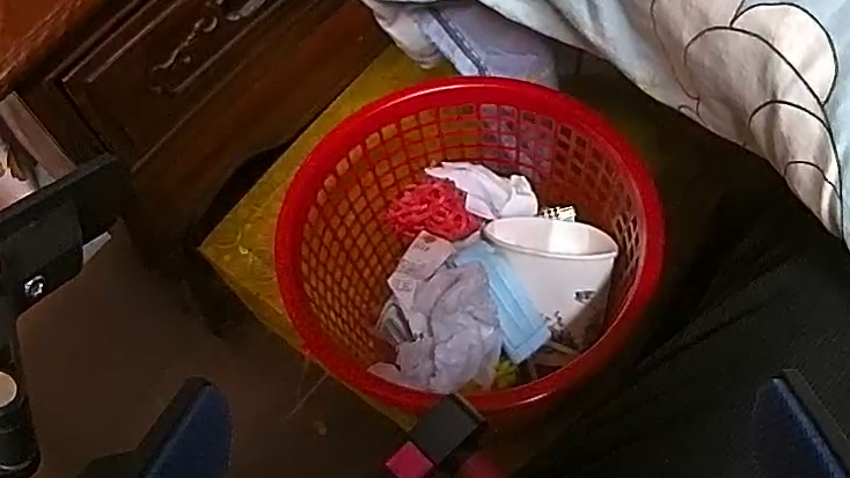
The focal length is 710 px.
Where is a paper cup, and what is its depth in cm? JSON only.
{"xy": [564, 260], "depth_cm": 42.6}
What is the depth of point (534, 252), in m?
0.434
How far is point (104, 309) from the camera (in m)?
0.801
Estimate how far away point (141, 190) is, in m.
0.530
